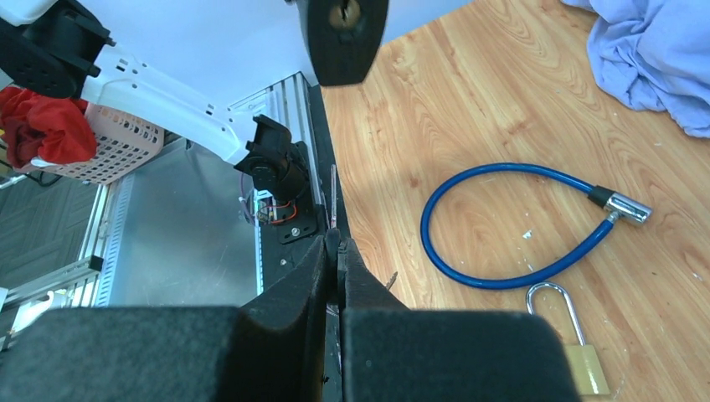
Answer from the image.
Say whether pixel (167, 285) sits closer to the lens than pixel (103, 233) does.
Yes.
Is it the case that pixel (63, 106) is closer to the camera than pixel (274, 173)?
No.
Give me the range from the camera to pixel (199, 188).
About 740 mm.
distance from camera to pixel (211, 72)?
About 765 mm.
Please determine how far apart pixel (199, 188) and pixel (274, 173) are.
About 294 mm.
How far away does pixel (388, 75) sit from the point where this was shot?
About 685 mm.
